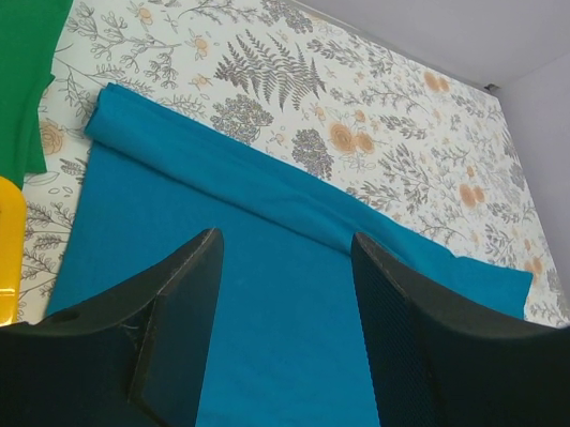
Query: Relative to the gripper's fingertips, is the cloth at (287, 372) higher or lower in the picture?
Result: lower
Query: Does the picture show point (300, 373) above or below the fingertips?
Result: below
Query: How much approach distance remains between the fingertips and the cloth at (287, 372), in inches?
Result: 0.9 in
